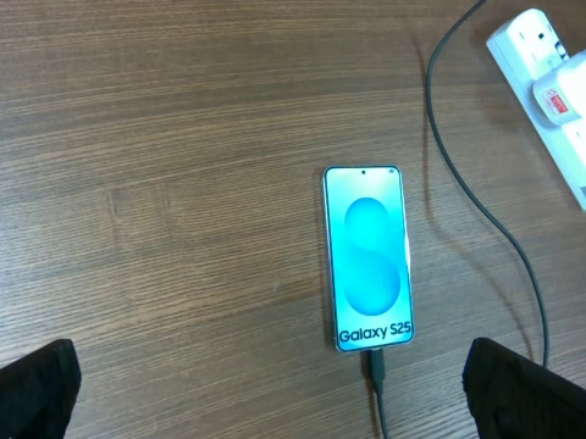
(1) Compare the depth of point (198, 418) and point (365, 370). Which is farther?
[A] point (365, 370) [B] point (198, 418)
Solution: [A]
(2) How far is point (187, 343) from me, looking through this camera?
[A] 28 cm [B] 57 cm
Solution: [A]
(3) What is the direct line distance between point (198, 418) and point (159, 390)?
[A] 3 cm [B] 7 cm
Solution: [A]
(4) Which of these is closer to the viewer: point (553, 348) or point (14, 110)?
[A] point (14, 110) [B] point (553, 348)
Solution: [A]
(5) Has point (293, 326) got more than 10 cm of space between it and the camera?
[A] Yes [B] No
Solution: [A]
